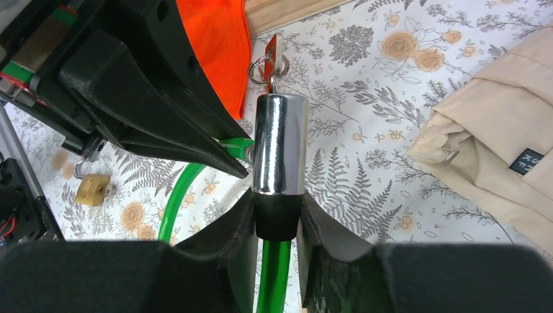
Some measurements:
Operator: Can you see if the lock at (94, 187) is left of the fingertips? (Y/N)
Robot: Y
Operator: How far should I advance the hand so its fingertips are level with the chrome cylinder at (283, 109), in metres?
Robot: 0.008 metres
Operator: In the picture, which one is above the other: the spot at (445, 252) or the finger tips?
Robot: the finger tips
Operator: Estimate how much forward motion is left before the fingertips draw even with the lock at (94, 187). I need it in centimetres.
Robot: 15.7 centimetres
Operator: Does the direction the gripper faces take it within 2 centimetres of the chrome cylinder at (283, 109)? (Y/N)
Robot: N
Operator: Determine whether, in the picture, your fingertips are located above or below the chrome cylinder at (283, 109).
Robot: below
